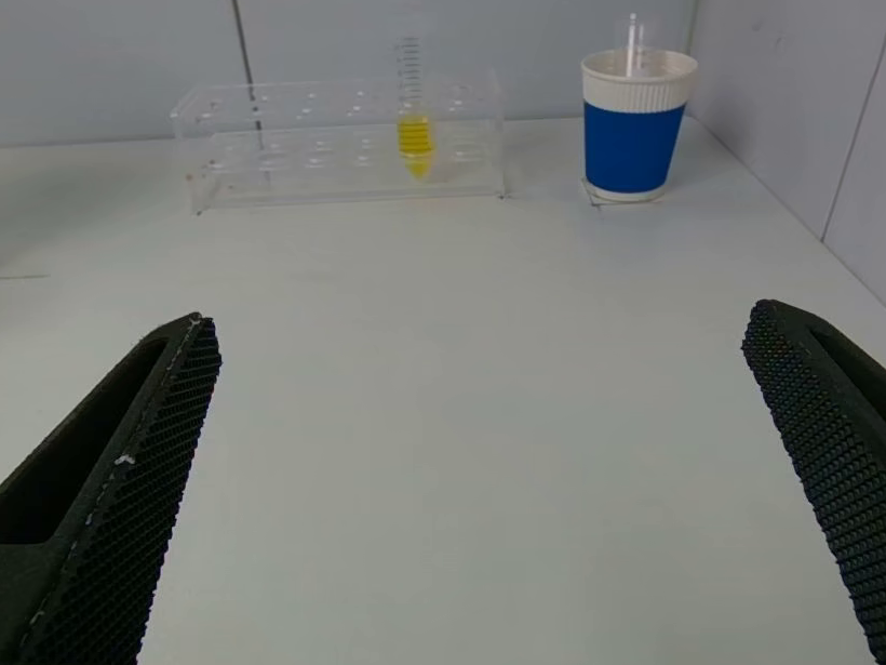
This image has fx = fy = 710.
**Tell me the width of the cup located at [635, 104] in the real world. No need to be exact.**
6 cm, roughly.

